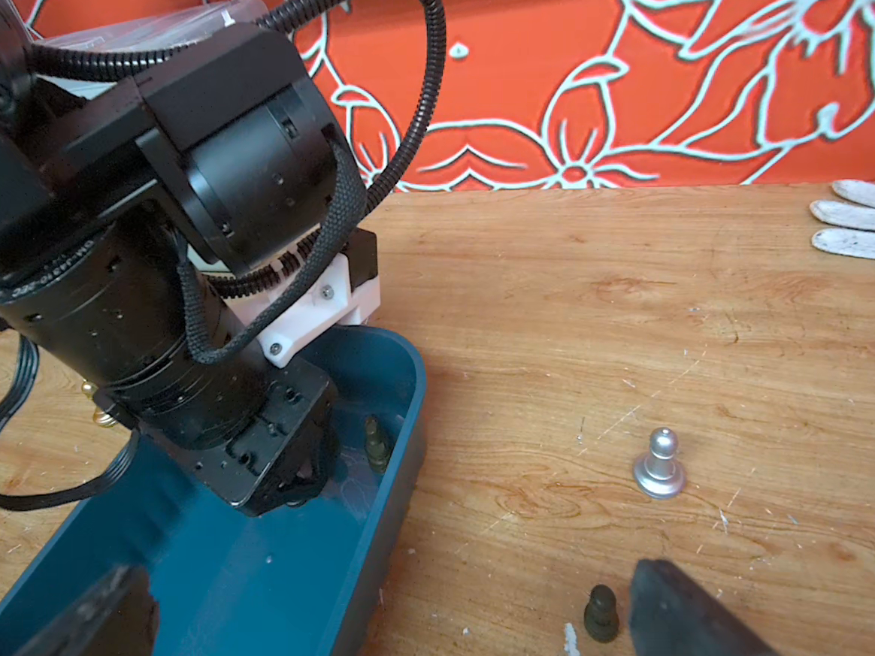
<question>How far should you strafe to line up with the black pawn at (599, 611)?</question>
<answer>9.2 centimeters to the right</answer>
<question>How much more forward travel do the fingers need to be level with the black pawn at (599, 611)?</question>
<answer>approximately 8.2 centimeters</answer>
